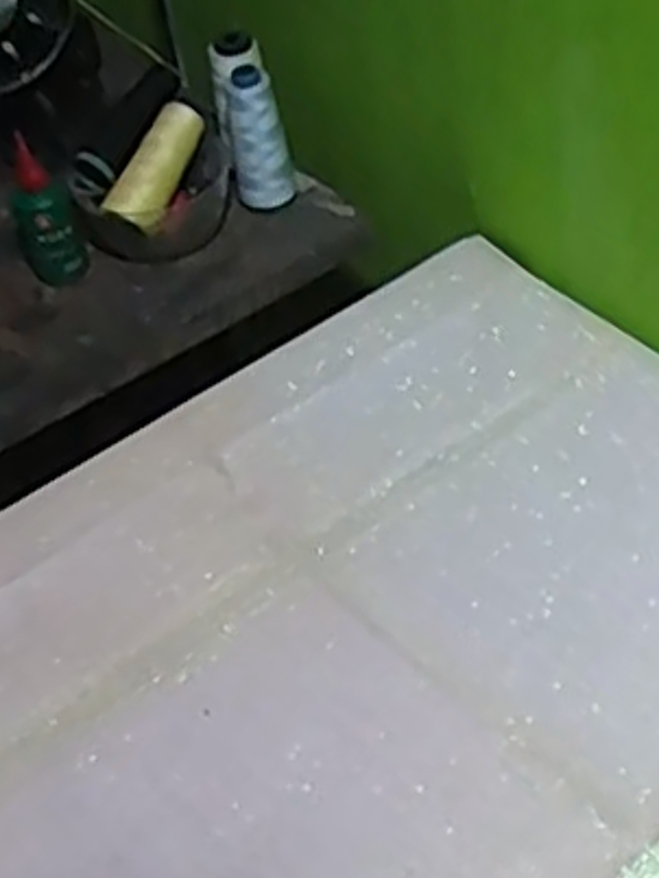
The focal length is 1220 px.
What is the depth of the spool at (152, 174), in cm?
94.3
